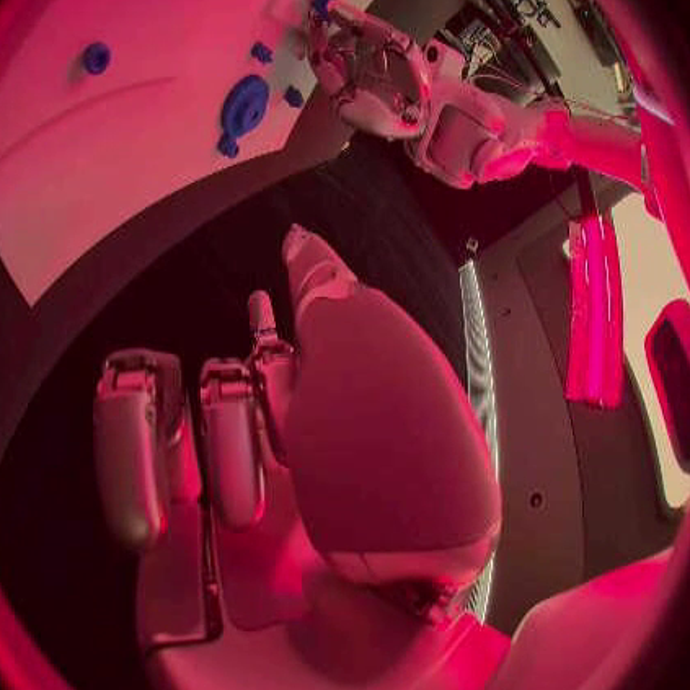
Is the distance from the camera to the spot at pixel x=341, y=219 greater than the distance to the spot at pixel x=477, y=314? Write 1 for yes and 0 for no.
0
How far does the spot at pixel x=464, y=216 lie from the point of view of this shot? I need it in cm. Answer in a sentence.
The camera sees the spot at pixel x=464, y=216 at a depth of 224 centimetres.
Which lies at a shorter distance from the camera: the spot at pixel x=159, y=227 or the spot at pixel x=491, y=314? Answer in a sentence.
Between the spot at pixel x=159, y=227 and the spot at pixel x=491, y=314, the lens is nearest to the spot at pixel x=159, y=227.
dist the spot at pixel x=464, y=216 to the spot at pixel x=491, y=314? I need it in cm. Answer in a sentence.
The direct distance between the spot at pixel x=464, y=216 and the spot at pixel x=491, y=314 works out to 106 centimetres.
